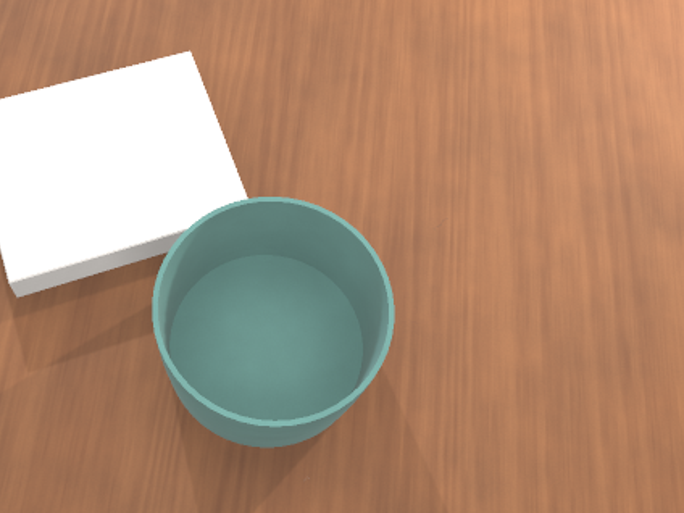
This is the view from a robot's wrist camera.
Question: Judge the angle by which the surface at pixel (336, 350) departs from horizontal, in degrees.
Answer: 0 deg

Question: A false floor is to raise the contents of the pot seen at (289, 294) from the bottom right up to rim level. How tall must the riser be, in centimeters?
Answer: 5.9 cm

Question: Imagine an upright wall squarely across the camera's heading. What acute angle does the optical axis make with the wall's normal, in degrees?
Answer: 66 deg

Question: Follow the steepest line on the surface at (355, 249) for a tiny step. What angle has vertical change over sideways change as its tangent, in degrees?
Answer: 88 deg

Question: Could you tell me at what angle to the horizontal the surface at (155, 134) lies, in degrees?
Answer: 0 deg

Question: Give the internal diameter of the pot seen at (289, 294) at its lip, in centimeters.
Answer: 10.5 cm

